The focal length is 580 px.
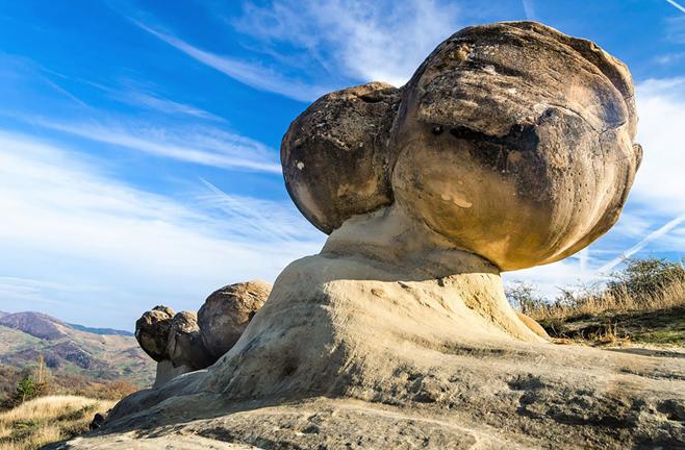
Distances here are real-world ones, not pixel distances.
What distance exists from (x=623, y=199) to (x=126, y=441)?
3845mm

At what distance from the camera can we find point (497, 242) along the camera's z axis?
13.5ft

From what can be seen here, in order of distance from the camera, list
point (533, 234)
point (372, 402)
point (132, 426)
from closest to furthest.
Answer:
point (372, 402) → point (132, 426) → point (533, 234)

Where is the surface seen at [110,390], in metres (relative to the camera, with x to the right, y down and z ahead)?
(-12.18, 8.68, 30.38)

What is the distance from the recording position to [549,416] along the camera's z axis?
2.42m

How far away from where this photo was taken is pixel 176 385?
4362mm

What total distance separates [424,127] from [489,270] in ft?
4.18

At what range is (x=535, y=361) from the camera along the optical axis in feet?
9.47

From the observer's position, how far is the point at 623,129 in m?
4.09

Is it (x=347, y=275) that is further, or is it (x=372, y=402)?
(x=347, y=275)

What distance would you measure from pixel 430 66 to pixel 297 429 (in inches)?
103

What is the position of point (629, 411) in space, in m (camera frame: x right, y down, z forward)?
(1.14, 0.74, 2.30)

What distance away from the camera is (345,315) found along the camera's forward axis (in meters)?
3.49

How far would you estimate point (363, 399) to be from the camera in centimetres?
289

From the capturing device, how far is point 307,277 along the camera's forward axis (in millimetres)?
3982

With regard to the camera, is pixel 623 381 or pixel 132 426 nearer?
pixel 623 381

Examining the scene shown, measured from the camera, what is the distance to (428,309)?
147 inches

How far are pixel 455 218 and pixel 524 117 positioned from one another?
0.81 m

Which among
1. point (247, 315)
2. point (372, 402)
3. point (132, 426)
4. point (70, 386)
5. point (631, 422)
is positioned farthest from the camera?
point (70, 386)

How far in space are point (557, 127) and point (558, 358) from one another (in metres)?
1.56

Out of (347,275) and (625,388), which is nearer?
(625,388)

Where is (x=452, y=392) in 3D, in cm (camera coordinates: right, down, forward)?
(52, 79, 272)

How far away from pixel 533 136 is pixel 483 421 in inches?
76.4
